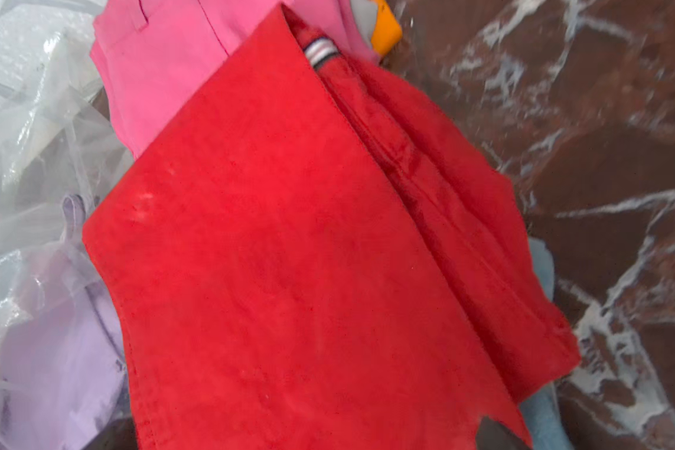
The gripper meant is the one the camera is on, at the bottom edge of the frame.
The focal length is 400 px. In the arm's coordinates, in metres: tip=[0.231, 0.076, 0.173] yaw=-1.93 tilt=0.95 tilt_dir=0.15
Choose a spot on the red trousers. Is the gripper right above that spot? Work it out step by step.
Red trousers: pixel (299, 253)
Going straight down, the gripper lands at: (426, 403)
Gap right in the image: about -0.065 m
Gap up in the image: about 0.068 m
Image right, in the arm's axes = (cos(yaw), sin(yaw)) = (cos(-1.93), sin(-1.93)) = (-0.352, -0.936)
Image up, in the arm's axes = (-sin(yaw), cos(yaw)) = (0.936, -0.352)
Move = gap right * image right + gap up * image up = -0.065 * (-0.352, -0.936) + 0.068 * (0.936, -0.352) = (0.087, 0.037) m
New position = tip + move = (0.231, 0.076) + (0.087, 0.037) = (0.318, 0.113) m
Distance to move = sqrt(0.087^2 + 0.037^2) = 0.095 m
Lined up (within 0.02 m)? 0.095 >= 0.02, so no
